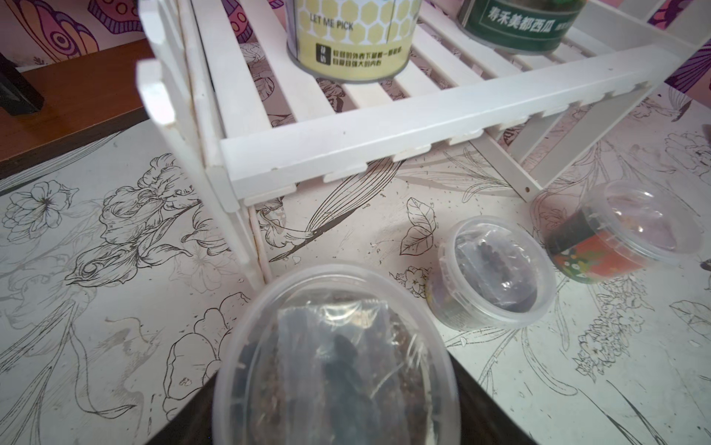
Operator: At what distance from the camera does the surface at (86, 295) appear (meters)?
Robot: roughly 0.193 m
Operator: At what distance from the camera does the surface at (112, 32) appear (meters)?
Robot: roughly 0.371 m
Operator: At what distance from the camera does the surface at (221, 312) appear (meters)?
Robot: roughly 0.194 m
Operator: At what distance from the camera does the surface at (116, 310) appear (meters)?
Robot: roughly 0.189 m
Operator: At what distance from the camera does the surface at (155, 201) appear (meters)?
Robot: roughly 0.242 m
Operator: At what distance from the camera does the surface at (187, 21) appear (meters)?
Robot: roughly 0.130 m
